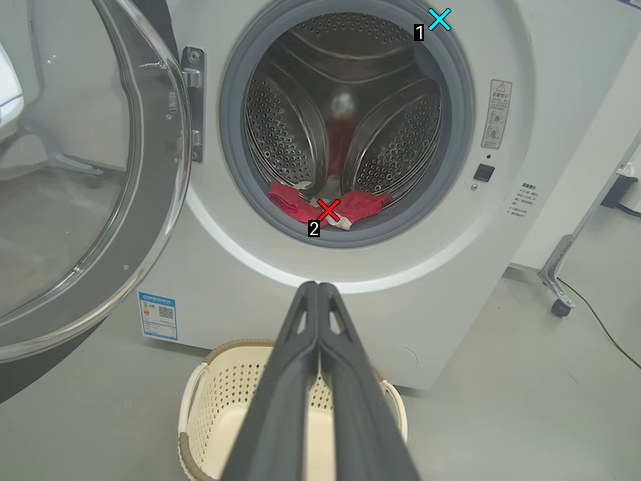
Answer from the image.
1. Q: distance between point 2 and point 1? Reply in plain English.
Roughly 10.3 in.
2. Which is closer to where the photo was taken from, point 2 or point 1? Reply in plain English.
Point 1 is in front.
